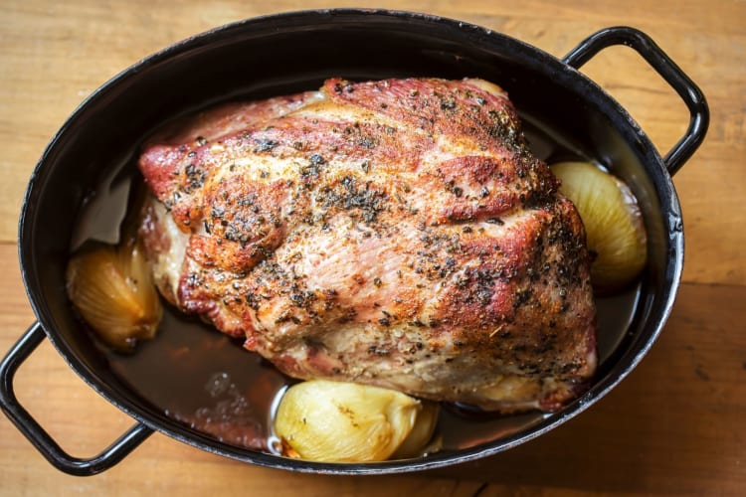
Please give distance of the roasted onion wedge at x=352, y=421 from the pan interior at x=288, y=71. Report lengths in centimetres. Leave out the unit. 18.4
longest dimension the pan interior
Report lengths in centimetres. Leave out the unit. 32.1
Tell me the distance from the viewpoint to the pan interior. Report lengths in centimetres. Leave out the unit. 59.4
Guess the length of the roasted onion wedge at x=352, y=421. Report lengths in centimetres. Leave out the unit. 7.6
